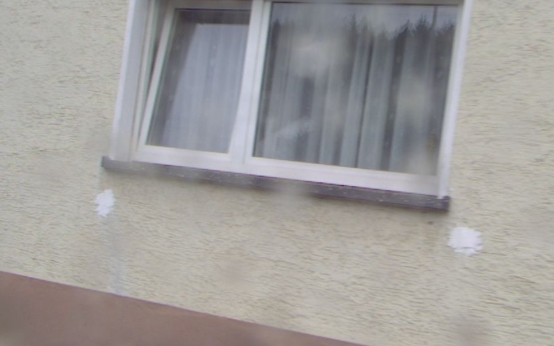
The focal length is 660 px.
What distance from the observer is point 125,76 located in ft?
16.5

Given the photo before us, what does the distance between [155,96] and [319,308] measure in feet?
6.85

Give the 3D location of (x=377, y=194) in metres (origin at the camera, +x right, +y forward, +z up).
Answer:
(0.63, 4.06, -0.12)

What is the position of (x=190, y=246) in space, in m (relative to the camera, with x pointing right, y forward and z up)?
(-0.59, 4.61, -0.49)

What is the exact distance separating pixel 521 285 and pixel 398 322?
2.52ft

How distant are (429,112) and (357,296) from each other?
1.35m

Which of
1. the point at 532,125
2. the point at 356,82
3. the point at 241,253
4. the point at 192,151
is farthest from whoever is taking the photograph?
the point at 192,151

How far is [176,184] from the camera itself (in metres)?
4.70

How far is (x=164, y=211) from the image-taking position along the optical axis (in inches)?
187

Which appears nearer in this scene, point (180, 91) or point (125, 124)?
point (125, 124)

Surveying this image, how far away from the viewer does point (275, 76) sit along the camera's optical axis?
198 inches

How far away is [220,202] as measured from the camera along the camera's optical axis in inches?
179

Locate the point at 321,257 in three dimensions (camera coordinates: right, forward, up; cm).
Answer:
(29, 416, -52)

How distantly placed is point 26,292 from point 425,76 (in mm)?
3331

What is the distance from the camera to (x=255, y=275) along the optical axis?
436 centimetres

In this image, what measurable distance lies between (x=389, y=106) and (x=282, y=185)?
967 mm

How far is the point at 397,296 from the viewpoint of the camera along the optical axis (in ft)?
12.9

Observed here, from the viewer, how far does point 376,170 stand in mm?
4584

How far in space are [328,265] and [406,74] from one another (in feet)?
4.74

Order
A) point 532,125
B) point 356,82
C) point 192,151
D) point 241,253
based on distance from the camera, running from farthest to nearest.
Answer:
point 192,151
point 356,82
point 241,253
point 532,125

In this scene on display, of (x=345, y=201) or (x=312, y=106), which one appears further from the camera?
(x=312, y=106)

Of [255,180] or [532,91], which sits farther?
[255,180]

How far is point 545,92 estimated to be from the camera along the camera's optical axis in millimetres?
3697
